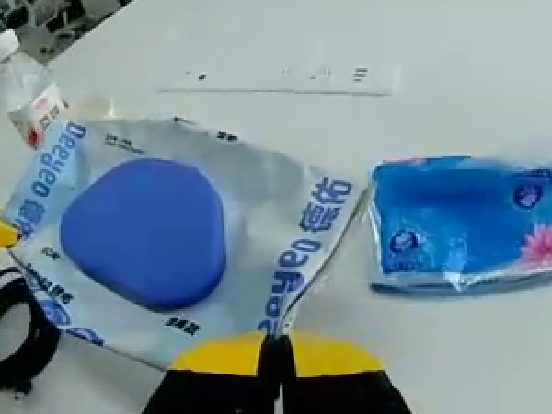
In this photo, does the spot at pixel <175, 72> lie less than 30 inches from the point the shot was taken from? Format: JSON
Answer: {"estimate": true}
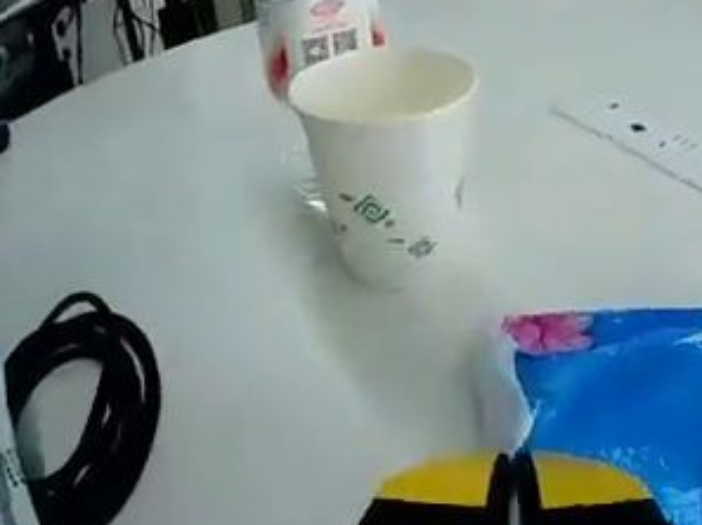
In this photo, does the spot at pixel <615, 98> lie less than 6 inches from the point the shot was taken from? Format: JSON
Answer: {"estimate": false}
